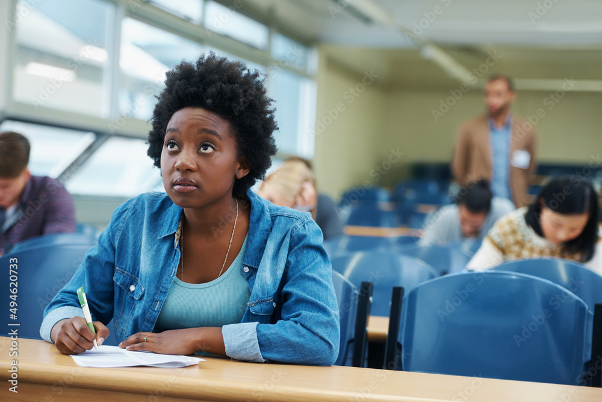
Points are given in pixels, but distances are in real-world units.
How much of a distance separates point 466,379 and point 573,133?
13146 mm

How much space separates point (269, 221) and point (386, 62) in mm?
12583

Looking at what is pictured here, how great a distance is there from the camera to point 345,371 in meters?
1.20

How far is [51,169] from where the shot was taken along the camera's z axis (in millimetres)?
4934

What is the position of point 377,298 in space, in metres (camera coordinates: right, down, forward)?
(0.30, 0.38, 2.38)

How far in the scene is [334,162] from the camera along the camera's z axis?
1076 cm

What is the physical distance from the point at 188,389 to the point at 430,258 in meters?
2.11

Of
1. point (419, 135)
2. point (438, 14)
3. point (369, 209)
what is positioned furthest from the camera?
point (419, 135)

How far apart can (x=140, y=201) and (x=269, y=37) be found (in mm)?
7110

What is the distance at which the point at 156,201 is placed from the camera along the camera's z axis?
148 centimetres

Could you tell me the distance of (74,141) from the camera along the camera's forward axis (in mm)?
5105

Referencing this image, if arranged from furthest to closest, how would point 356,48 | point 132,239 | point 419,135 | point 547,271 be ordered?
1. point 419,135
2. point 356,48
3. point 547,271
4. point 132,239

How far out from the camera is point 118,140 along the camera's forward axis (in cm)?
551

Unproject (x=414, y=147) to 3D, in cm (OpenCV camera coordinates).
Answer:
(258, -121, 1373)

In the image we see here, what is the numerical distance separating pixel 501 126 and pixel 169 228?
3941 millimetres

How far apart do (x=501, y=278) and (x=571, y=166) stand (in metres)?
12.2

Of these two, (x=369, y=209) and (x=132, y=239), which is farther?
(x=369, y=209)

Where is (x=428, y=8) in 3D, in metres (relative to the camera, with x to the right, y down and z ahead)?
(1.86, -2.81, 8.83)

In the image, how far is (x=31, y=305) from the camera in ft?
5.90

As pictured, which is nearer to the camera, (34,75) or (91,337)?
(91,337)

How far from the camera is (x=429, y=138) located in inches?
536

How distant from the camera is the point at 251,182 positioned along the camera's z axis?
150cm

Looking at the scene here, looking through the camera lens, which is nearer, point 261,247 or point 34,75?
point 261,247
